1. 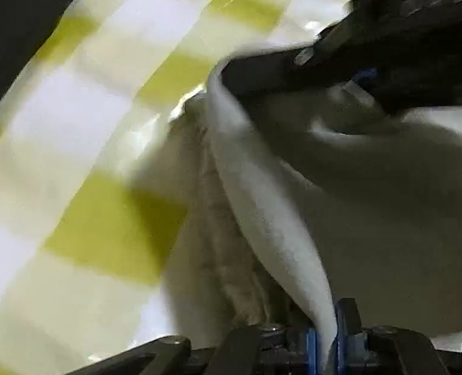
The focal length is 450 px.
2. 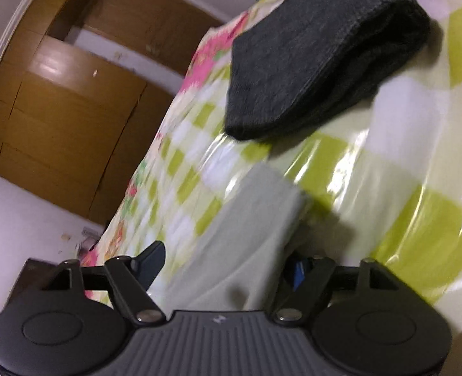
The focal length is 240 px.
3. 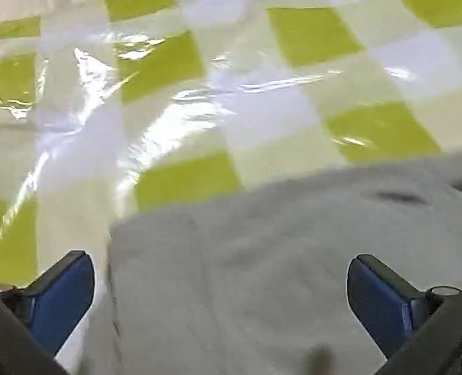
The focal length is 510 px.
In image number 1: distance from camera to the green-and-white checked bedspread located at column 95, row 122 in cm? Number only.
23.3
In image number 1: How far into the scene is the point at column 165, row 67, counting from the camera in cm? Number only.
26.9
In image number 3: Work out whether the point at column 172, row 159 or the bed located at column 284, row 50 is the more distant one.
bed located at column 284, row 50
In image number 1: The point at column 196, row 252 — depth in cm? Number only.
19.6
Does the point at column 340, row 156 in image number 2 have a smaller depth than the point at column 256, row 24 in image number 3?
Yes.
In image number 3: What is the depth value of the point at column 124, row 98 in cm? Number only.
30.3
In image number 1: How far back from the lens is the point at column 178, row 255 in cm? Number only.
19.3
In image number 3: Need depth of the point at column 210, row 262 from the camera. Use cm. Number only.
23.1
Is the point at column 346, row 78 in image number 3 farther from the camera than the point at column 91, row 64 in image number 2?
No.
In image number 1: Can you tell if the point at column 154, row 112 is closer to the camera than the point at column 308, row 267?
No.
